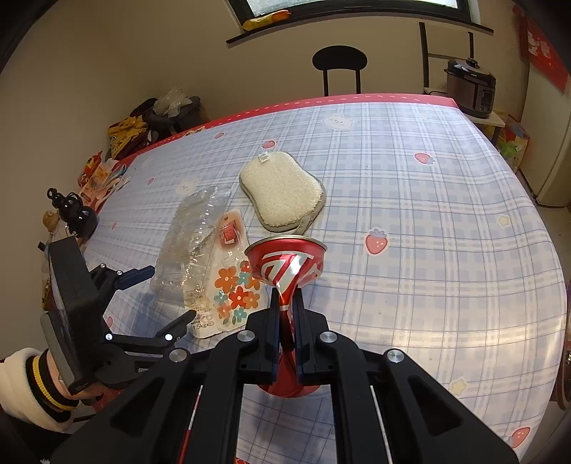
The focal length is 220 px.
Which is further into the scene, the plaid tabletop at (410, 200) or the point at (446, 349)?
The plaid tabletop at (410, 200).
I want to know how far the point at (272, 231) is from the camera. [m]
Approximately 0.272 metres.
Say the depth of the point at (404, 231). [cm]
Approximately 21.7 centimetres.
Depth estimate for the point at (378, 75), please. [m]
Approximately 0.918 metres.
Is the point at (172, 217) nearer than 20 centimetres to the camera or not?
No.
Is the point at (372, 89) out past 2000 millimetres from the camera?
No.
